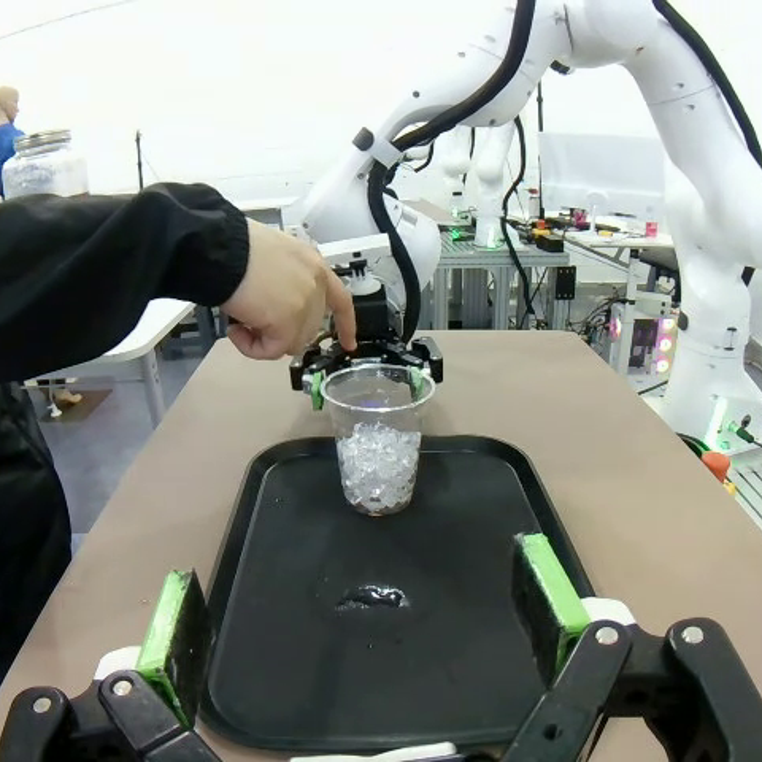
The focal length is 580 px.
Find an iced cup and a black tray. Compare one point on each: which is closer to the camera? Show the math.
Iced cup: pixel (375, 453), depth ≈ 43.7 cm
Black tray: pixel (311, 675), depth ≈ 32.5 cm
Comparison: 32.5 < 43.7
Closer: black tray
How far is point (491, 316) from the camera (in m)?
2.661
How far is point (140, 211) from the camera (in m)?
0.302
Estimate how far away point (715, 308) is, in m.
0.689
